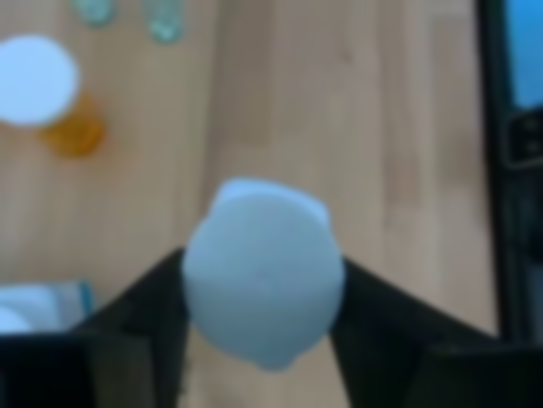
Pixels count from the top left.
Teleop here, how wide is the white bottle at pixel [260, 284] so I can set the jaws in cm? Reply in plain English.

In reality, the white bottle at pixel [260, 284] is 4 cm wide.

